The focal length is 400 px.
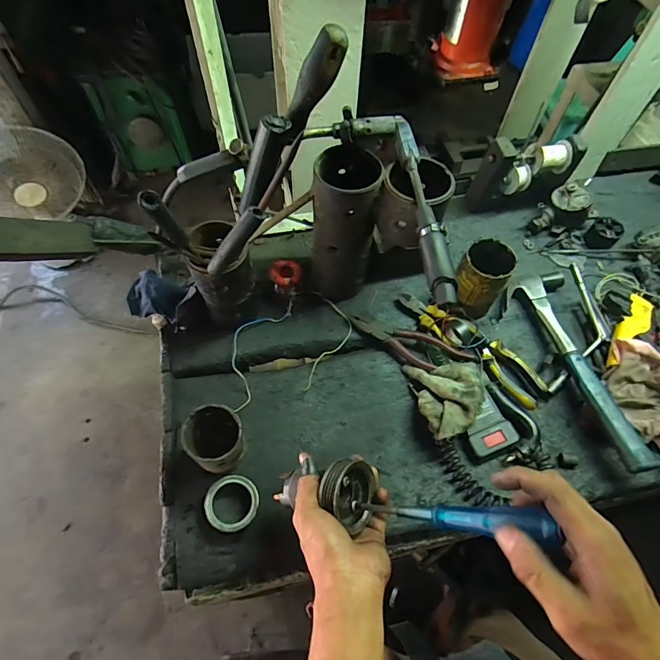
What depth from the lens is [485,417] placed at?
584mm

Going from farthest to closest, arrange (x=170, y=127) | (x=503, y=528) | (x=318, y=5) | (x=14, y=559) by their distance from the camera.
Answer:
1. (x=170, y=127)
2. (x=14, y=559)
3. (x=318, y=5)
4. (x=503, y=528)

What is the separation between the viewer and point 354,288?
2.270ft

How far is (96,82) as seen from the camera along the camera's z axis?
1.67 meters

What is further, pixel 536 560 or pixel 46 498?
pixel 46 498

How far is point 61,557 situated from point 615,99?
187.0cm

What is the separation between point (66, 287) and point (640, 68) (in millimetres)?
2022

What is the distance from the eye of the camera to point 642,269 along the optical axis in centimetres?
73.7

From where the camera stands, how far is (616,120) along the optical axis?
0.91 meters

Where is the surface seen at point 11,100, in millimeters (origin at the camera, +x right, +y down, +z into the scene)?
(-1235, -889, 1566)

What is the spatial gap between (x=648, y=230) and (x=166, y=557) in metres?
0.96

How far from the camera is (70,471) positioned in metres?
1.32

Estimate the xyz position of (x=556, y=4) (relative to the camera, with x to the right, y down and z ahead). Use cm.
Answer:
(54.5, -78.3, 97.3)

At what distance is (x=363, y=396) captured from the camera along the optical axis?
612 millimetres

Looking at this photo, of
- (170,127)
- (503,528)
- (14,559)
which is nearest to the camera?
(503,528)

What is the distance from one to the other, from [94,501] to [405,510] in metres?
1.37

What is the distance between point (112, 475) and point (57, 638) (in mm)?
468

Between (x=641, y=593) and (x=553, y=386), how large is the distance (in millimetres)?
379

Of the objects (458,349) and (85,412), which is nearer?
(458,349)

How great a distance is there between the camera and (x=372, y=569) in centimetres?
35.9

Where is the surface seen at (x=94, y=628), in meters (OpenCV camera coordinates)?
(-0.678, 0.860, 1.166)

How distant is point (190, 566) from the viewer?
1.612 ft

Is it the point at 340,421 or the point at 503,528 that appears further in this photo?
the point at 340,421
